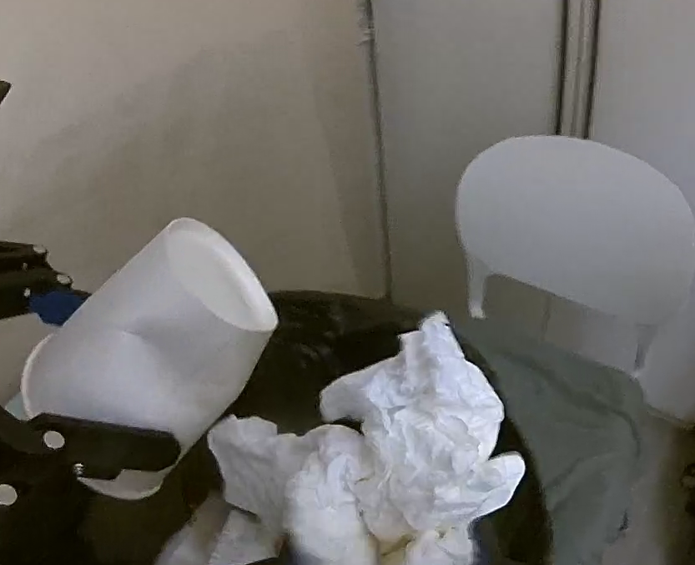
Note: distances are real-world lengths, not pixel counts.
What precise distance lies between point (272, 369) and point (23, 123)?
0.465 meters

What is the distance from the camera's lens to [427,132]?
123.2 cm

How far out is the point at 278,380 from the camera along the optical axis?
0.282 m

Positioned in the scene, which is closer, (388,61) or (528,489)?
(528,489)

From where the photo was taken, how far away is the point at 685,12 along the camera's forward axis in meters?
0.709

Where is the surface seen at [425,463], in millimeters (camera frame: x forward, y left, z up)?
(108, -17, -40)

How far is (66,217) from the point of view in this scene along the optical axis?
1.864 ft

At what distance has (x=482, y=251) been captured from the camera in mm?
885

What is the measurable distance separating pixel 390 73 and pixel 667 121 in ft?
2.137

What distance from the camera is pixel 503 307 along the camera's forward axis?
1.352 metres

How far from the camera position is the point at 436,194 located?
1320mm

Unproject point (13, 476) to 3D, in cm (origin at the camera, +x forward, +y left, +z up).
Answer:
(11.8, 9.9, -5.0)

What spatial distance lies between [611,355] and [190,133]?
108.7 cm

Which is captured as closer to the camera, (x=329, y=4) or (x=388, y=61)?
(x=329, y=4)

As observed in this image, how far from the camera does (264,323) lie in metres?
0.170

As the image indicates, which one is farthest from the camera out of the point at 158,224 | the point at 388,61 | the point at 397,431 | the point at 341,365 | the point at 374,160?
the point at 374,160

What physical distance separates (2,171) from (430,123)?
0.969 meters

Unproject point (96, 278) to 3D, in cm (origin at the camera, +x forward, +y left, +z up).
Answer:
(62.1, 32.8, 1.9)

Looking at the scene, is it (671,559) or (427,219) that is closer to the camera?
(671,559)

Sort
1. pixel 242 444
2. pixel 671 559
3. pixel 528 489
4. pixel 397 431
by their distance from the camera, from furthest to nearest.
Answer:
pixel 671 559 > pixel 528 489 > pixel 242 444 > pixel 397 431

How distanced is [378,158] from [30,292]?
1239 mm

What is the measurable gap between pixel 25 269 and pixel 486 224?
750mm

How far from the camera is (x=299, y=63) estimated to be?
2.699ft
